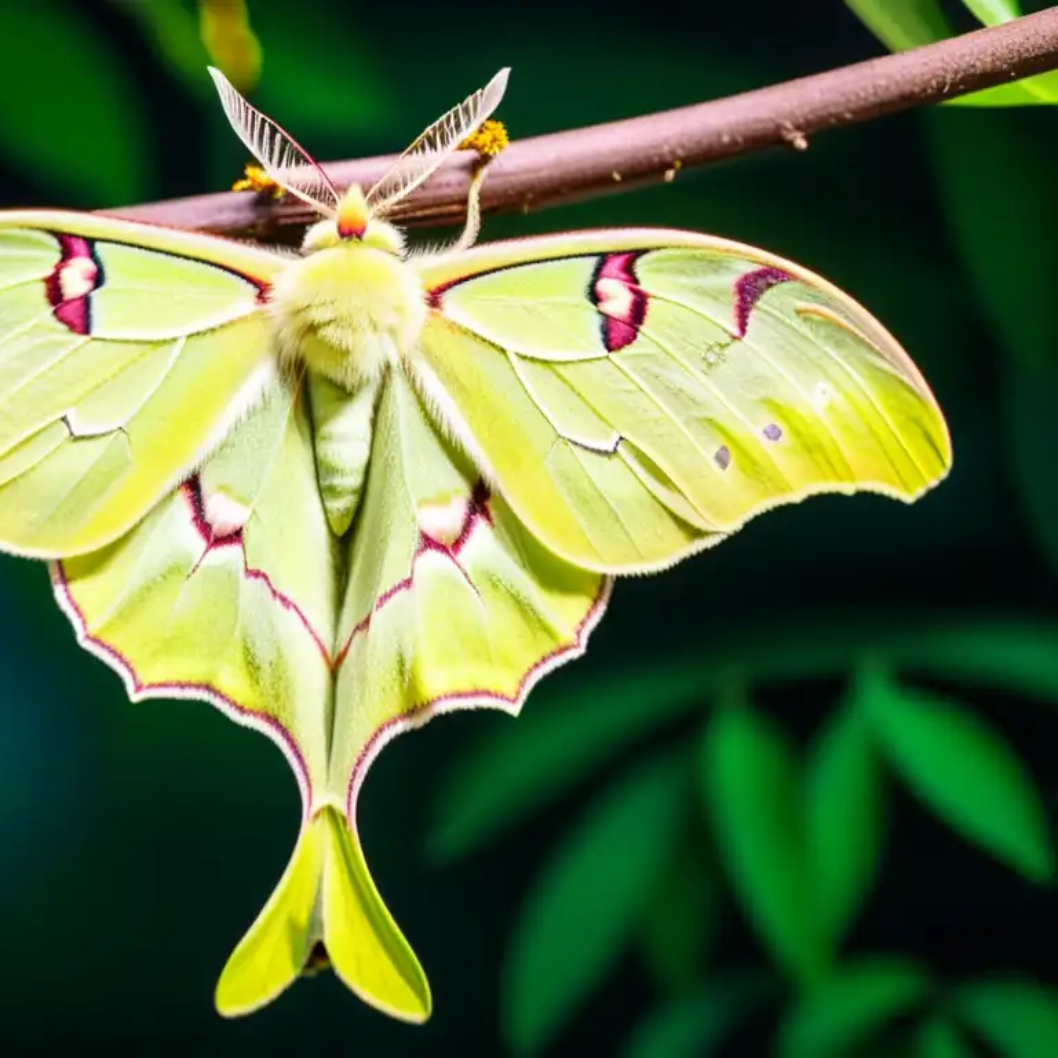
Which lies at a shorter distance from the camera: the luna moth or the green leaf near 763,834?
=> the luna moth
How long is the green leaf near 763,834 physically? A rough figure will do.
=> 33 millimetres
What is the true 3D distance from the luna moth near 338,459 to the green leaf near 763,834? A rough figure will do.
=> 82 millimetres
